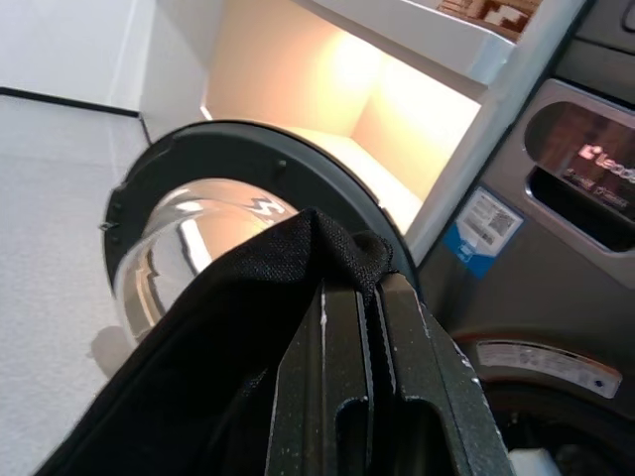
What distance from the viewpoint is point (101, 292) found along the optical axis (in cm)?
88.6

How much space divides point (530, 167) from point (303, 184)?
0.205 meters

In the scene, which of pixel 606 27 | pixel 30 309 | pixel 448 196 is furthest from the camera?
pixel 30 309

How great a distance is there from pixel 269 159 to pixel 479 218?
214mm

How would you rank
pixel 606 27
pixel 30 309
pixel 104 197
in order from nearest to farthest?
pixel 606 27 < pixel 30 309 < pixel 104 197

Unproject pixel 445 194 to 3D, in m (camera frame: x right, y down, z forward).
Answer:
(0.133, -0.047, 0.404)

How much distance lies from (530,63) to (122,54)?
1.510 metres

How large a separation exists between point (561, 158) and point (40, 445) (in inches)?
31.39

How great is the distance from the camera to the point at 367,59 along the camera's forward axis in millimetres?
941

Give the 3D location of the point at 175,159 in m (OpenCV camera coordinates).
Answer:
(-0.155, -0.088, 0.425)

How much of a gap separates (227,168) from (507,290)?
29.7cm

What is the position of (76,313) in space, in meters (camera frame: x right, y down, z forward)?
(-0.508, 0.157, 0.817)

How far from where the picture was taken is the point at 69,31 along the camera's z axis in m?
1.316

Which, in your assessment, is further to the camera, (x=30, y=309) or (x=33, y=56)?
(x=33, y=56)

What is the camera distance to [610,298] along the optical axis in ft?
0.960

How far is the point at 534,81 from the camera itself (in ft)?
1.106

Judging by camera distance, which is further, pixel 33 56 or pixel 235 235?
pixel 33 56

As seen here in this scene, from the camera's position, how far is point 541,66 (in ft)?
1.085

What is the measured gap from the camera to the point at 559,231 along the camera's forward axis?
0.323m

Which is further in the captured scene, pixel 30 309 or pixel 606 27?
pixel 30 309

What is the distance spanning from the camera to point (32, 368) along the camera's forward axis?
27.28 inches

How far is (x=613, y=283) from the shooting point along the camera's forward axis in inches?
11.45

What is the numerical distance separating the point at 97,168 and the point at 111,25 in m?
0.528
